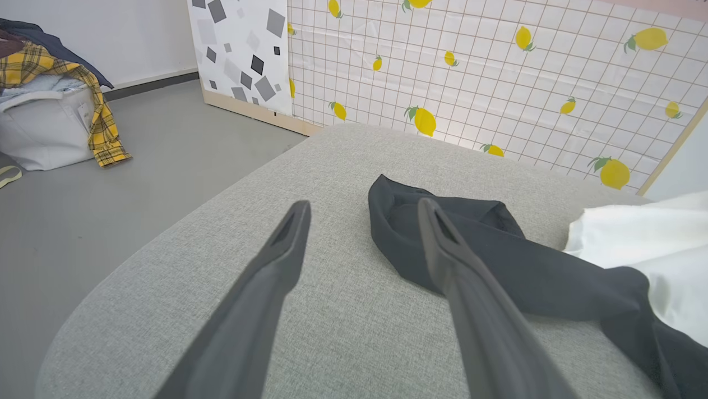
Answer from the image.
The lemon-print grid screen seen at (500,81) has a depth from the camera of seventy-seven centimetres.
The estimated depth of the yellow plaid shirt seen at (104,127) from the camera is eighty-seven centimetres.
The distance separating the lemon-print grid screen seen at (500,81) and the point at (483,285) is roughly eighty-eight centimetres.
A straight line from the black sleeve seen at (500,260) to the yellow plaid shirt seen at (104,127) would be one hundred nineteen centimetres long.
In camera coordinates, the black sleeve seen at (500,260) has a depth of twenty-two centimetres.
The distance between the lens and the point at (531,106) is seventy-seven centimetres.
